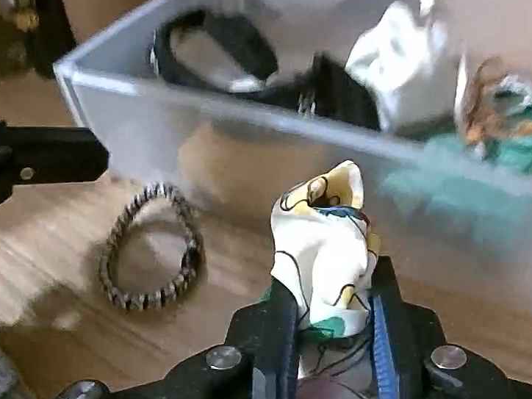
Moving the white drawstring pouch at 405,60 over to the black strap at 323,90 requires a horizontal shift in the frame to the left.
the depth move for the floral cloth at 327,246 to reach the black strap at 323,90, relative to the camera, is farther
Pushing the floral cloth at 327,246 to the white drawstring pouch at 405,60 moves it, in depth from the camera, farther
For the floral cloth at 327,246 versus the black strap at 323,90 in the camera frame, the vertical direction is down.
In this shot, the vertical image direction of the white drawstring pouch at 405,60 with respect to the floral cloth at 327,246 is up.
